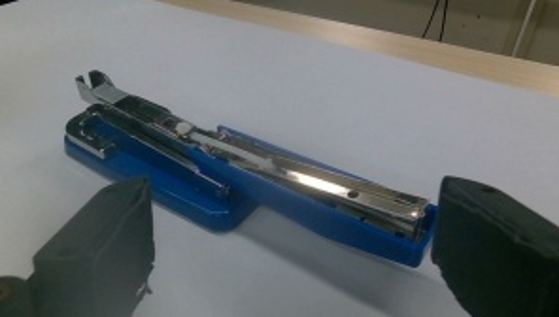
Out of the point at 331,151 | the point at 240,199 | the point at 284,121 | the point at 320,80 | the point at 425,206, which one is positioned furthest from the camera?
the point at 320,80

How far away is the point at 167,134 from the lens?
20.6 centimetres

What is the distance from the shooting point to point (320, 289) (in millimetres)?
168

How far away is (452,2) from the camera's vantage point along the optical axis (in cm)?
130.3

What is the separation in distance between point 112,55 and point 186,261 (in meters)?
0.249

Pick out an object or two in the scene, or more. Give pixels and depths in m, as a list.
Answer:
- stapler (235, 170): 0.182 m

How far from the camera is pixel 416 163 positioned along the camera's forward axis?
233mm

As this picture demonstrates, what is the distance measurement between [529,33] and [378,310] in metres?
1.366

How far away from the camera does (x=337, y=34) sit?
439 millimetres

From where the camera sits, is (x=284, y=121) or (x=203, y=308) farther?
(x=284, y=121)

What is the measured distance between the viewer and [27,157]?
9.56 inches

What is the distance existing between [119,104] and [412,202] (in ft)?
0.544

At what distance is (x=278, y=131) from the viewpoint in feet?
0.856

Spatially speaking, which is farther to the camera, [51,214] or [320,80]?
[320,80]

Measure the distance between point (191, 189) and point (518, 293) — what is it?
154 millimetres

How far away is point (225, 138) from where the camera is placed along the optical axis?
0.201 meters

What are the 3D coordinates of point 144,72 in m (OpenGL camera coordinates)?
(-0.110, 0.070, -0.330)

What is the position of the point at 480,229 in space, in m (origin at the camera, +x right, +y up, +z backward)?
(0.039, -0.014, -0.081)
